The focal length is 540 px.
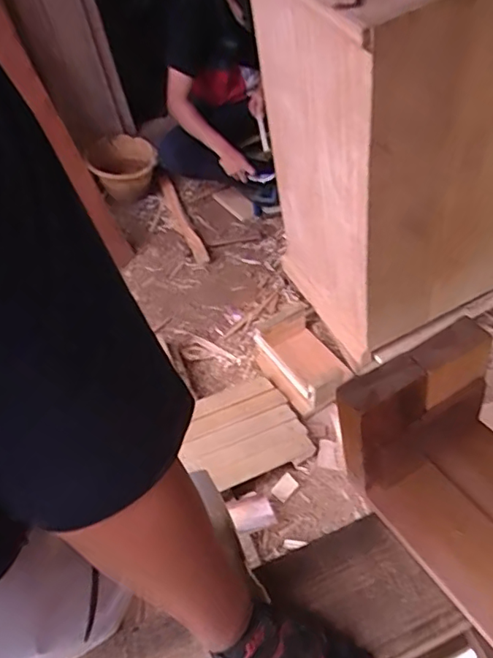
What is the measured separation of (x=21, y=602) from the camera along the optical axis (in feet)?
1.585

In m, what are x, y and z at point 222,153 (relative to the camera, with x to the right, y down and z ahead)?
(-0.074, -0.594, 1.968)

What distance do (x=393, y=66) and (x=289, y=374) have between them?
2.669ft

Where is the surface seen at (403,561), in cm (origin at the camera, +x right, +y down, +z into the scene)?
(17.5, 25.9, 56.7)

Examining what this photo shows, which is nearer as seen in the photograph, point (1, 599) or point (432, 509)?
point (1, 599)

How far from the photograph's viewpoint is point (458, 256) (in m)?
1.354

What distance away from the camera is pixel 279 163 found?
1476 millimetres

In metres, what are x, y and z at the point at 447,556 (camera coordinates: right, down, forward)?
(0.223, 0.253, 0.562)

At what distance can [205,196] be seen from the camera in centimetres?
218.4

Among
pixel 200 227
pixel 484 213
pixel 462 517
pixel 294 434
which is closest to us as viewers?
pixel 462 517

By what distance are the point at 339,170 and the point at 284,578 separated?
841mm

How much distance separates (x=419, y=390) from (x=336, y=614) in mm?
259

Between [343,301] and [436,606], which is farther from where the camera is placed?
[343,301]

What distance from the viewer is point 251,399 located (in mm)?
1490

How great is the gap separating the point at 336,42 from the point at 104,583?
88.2 cm

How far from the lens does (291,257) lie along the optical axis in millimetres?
1666

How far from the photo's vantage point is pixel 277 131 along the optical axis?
55.22 inches

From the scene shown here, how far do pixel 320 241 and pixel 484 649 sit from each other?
106.3cm

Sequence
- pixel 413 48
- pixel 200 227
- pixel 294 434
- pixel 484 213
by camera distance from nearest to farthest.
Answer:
pixel 413 48
pixel 484 213
pixel 294 434
pixel 200 227

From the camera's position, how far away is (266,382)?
59.85 inches

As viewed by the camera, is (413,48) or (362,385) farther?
(413,48)

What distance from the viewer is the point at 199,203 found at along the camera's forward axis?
2198mm

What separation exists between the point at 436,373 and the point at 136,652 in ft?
1.422
